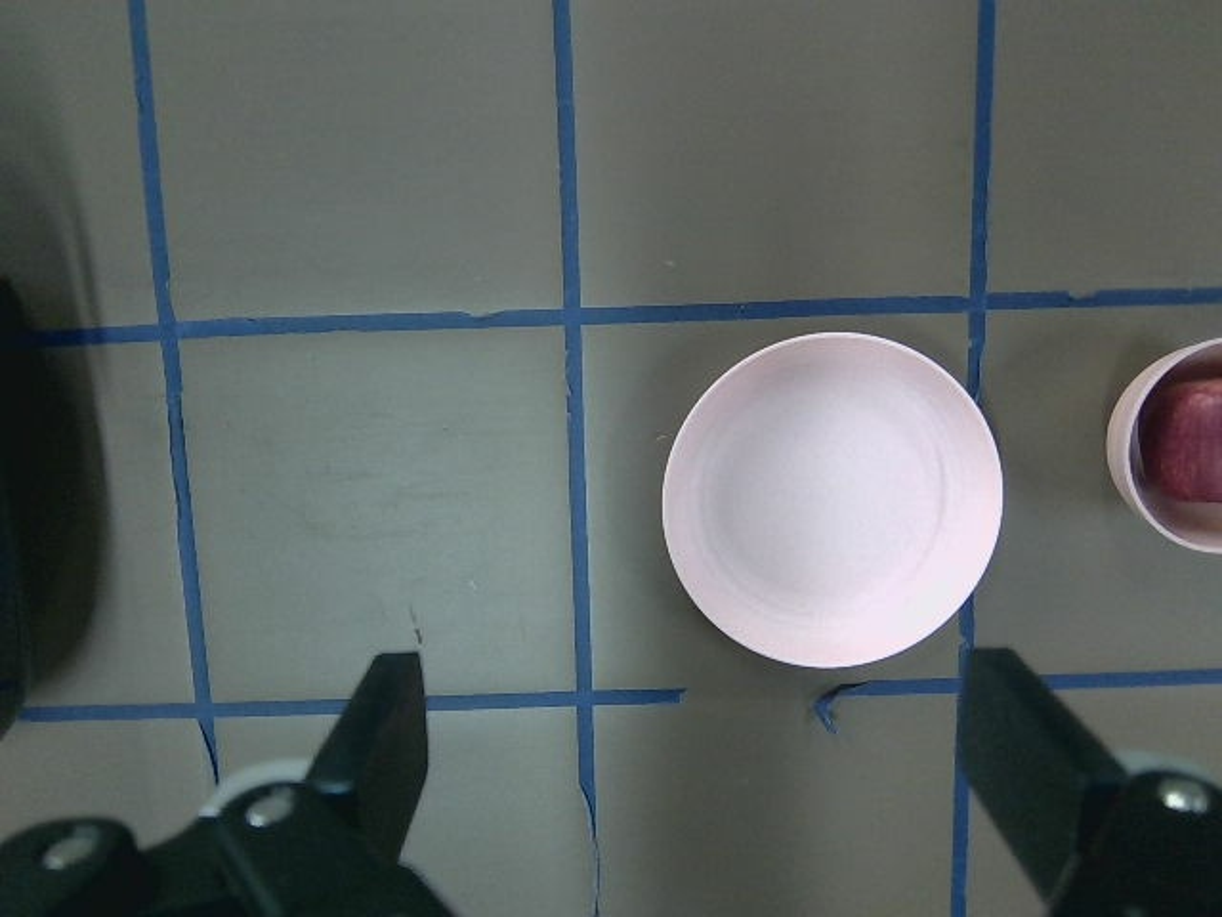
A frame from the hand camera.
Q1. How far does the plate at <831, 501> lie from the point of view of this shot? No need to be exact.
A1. 21 inches.

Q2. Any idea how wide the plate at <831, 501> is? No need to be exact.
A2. 8 inches.

